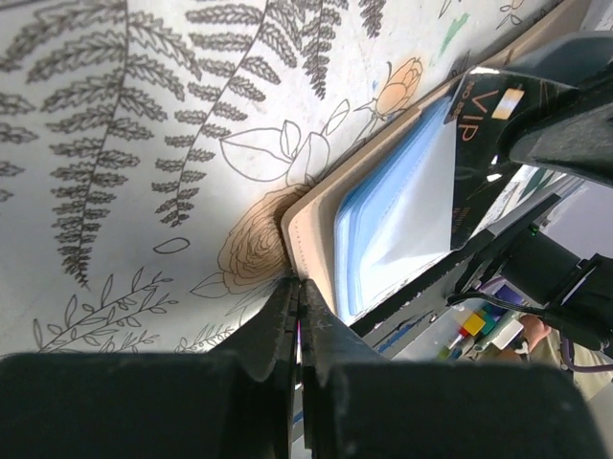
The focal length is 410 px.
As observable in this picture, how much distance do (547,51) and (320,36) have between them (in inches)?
4.41

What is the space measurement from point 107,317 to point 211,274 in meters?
0.03

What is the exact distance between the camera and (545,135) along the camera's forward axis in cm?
15.5

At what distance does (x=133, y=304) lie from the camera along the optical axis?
0.324 feet

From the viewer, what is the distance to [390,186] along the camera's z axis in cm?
13.7

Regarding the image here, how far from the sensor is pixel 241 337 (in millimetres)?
89

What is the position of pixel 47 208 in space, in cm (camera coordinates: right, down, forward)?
(-4.4, -0.3, 6.8)

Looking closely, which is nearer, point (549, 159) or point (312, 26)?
point (312, 26)

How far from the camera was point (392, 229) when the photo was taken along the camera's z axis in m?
0.16

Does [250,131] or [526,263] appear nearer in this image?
[250,131]

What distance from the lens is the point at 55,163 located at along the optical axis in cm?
6.5

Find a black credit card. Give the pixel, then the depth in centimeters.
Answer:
(481, 134), 15.5 centimeters

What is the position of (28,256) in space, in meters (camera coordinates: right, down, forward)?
(-0.049, 0.005, 0.071)

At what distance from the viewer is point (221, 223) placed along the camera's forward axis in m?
0.10

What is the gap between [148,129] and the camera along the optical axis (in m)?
0.07

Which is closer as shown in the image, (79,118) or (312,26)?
(79,118)

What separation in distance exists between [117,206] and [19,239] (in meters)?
0.02

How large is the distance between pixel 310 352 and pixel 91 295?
0.05m
